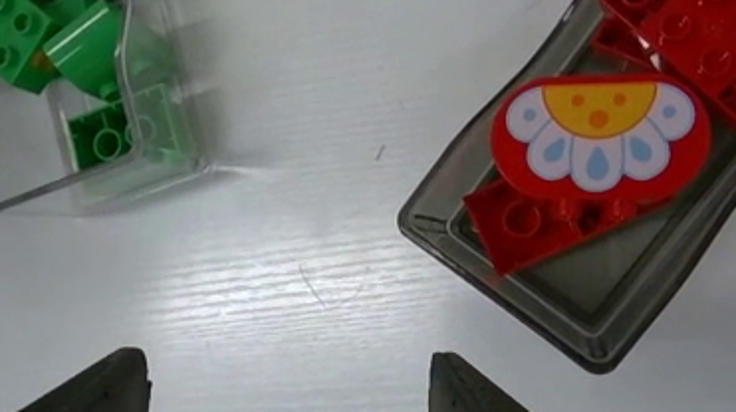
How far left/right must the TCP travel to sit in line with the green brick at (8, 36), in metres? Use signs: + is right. -0.118
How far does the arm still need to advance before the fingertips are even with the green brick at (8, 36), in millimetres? 188
